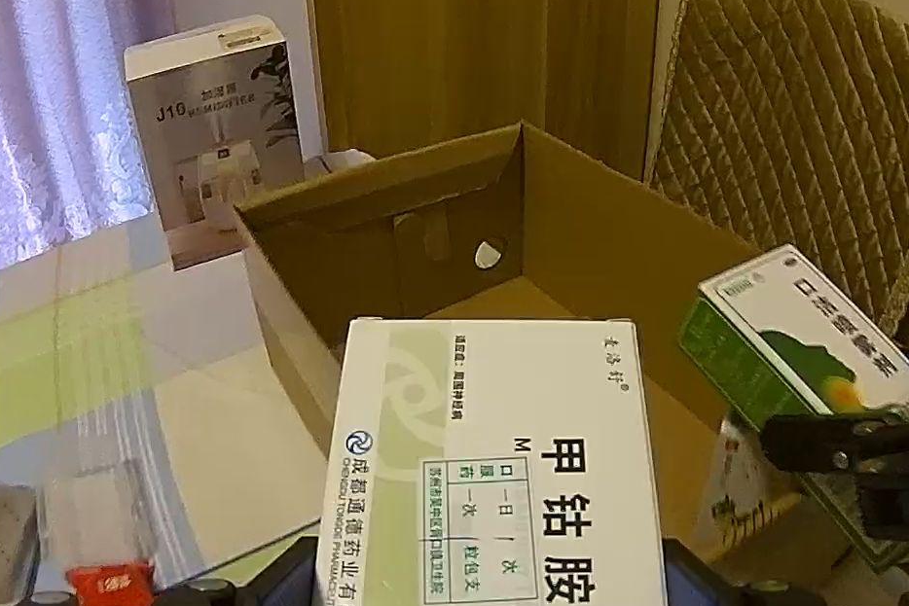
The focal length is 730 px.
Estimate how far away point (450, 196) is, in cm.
48.3
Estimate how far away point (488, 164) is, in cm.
48.5
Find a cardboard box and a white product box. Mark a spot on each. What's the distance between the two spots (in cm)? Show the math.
Cardboard box: pixel (209, 91), depth: about 51.4 cm
White product box: pixel (490, 574), depth: about 13.6 cm
Offset in the image plane: about 34.4 cm
Depth offset = 51.4 - 13.6 = 37.8 cm
Total distance = sqrt(offset in the image plane^2 + depth offset^2) = sqrt(34.4^2 + 37.8^2) = 51.1 cm
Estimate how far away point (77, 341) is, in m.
0.516
